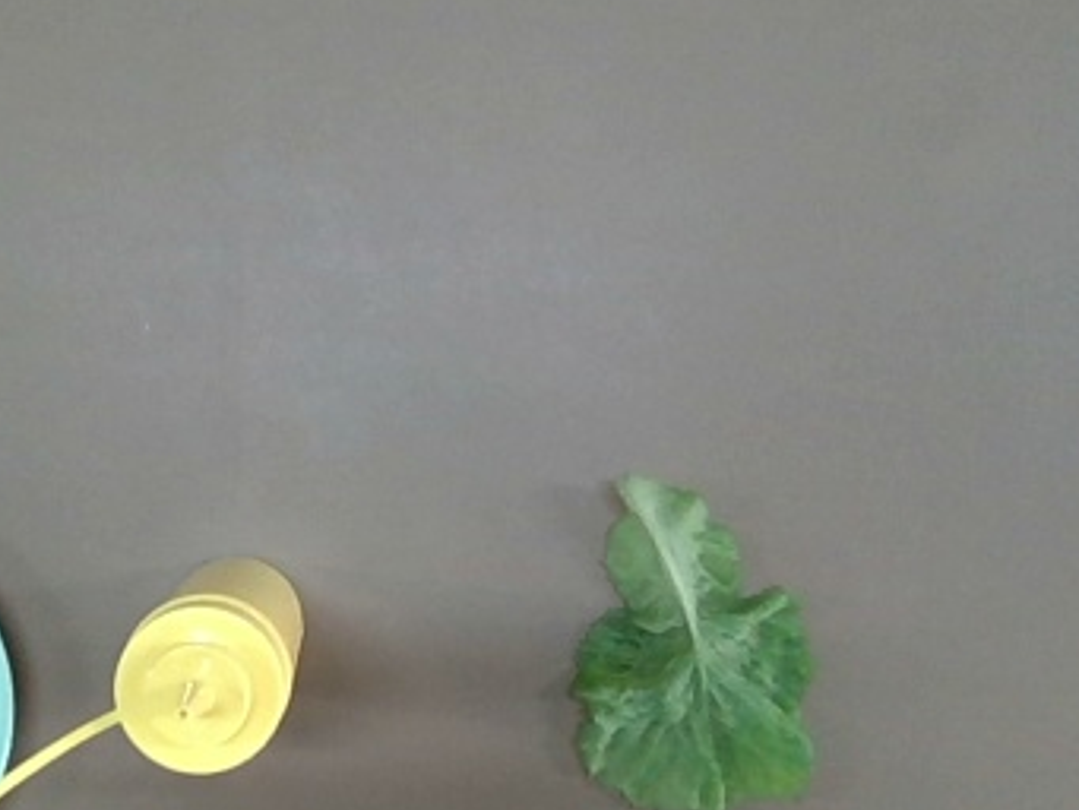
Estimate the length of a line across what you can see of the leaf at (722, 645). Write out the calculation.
Actual span ≈ 11.1 cm
Opposite edges: (580, 645), (808, 645)
Span in pixels = 808 − 580 = 228 px
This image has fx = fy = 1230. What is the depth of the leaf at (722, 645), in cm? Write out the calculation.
Distance from the camera = focal length × actual span / span in pixels = 1230 × 11.1 / 228 = 59.9 cm
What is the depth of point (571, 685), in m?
0.605
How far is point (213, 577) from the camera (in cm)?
55.5
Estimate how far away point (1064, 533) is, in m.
0.599
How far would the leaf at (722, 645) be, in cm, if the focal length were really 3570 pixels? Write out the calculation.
Distance from the camera = focal length × actual span / span in pixels = 3570 × 11.1 / 228 = 173.8 cm
